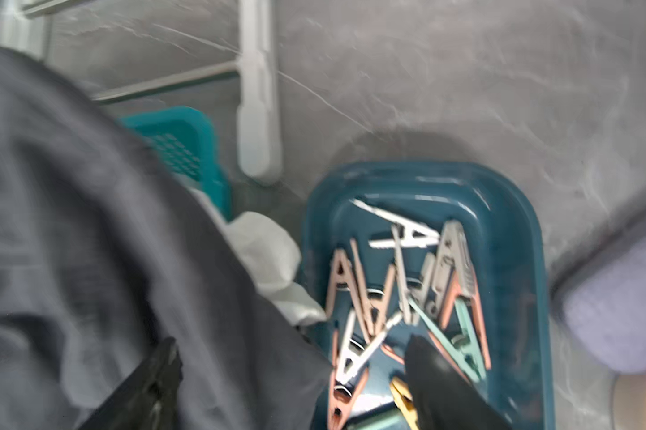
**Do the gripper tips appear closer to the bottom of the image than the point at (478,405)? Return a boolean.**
false

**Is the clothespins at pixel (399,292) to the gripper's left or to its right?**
right

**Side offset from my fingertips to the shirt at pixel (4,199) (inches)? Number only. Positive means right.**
-4.7

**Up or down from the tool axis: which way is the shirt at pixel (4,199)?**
up

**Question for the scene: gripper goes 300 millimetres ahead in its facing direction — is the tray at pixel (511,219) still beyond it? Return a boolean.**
false

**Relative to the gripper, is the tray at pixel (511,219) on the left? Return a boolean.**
false

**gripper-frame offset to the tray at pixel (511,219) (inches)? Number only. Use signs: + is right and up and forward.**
6.5, -1.3, 5.0

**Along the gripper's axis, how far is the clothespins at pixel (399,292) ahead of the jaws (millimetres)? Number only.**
135

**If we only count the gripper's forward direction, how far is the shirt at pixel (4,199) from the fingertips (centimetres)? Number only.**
4.7

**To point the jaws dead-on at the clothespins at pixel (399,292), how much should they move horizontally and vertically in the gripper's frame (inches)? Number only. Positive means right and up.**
3.9, -4.3

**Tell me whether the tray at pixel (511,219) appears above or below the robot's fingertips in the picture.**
above

